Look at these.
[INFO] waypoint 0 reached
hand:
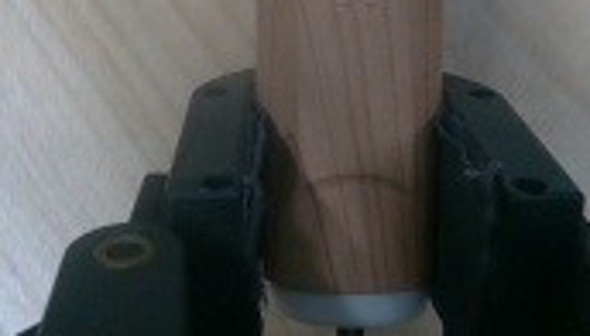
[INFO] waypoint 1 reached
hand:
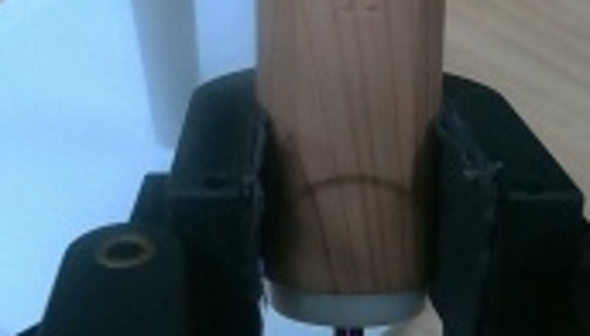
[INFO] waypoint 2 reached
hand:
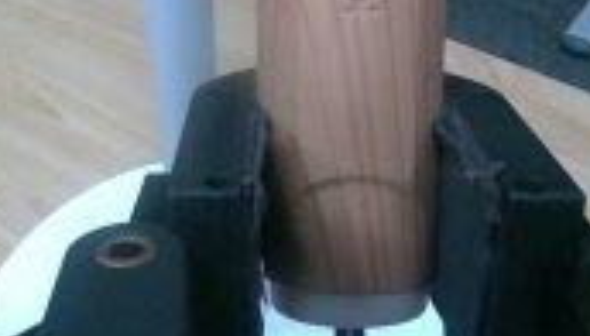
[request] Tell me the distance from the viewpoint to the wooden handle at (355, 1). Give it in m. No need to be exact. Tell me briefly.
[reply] Roughly 0.09 metres.
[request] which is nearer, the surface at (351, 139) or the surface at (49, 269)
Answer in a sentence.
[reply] That's the surface at (351, 139).
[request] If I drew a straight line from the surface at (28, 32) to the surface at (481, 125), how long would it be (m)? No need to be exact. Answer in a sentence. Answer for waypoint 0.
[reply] The distance is about 0.08 metres.
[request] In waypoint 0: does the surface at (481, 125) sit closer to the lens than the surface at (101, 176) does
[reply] Yes
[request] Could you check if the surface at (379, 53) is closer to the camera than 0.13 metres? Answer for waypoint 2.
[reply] Yes
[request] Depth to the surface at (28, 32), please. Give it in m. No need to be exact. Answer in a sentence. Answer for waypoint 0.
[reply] It's about 0.13 metres away.
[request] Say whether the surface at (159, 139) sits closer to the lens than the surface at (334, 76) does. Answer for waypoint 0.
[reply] No
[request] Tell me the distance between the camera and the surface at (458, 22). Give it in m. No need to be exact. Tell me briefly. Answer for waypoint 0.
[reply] About 0.14 metres from the camera.
